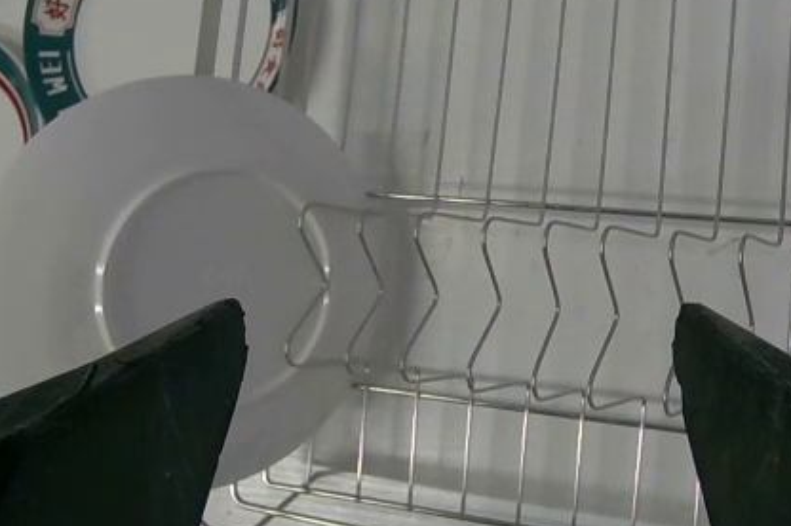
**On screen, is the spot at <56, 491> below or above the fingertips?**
below

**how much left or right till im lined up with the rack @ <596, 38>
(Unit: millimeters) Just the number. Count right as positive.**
66

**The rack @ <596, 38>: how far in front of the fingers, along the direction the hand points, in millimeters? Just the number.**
266

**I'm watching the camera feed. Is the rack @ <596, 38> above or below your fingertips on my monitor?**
above

